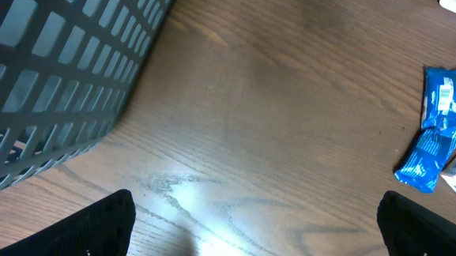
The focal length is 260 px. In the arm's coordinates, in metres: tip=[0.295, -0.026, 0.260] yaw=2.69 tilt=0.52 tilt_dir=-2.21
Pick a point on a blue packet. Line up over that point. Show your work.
Blue packet: at (438, 141)
Where the gripper would land: (232, 147)
Gap right in the picture ≈ 0.297 m
Gap up in the picture ≈ 0.013 m
Picture right, in the arm's axes = (cos(yaw), sin(yaw)) = (cos(2.69), sin(2.69)) = (-0.900, 0.436)
Picture up, in the arm's axes = (-sin(yaw), cos(yaw)) = (-0.436, -0.900)
Move = gap right × picture right + gap up × picture up = 0.297 × (-0.900, 0.436) + 0.013 × (-0.436, -0.900) = (-0.273, 0.118) m
Goal = tip + move = (0.295, -0.026) + (-0.273, 0.118) = (0.022, 0.092) m
Length of the move = √((-0.273)² + 0.118²) = 0.297 m
Lined up before moving (within 0.02 m)? 0.297 ≥ 0.02, so no
